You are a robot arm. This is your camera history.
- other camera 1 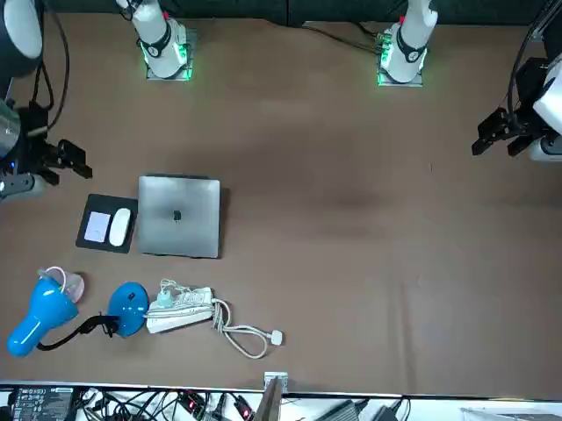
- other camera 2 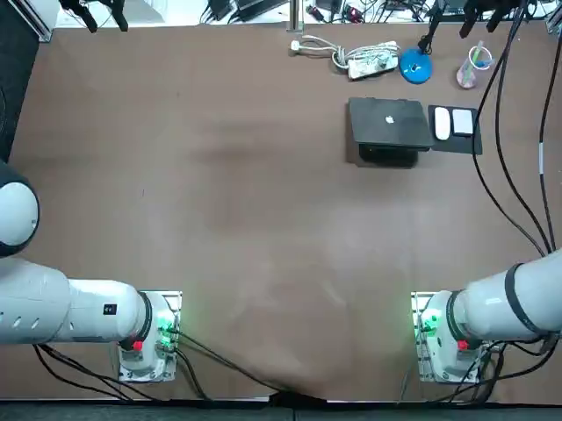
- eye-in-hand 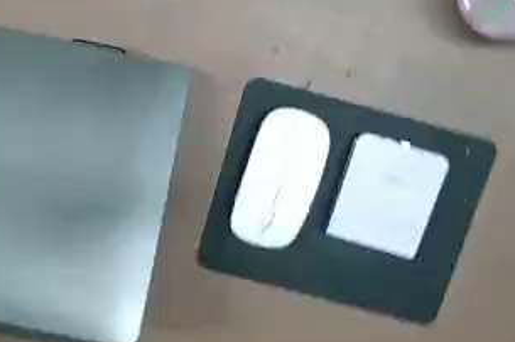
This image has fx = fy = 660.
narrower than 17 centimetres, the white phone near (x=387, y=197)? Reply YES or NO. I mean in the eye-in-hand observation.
YES.
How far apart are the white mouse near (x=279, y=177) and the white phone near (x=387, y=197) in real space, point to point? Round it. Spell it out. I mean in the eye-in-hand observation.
Ten centimetres.
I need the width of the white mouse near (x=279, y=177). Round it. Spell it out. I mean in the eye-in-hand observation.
Six centimetres.
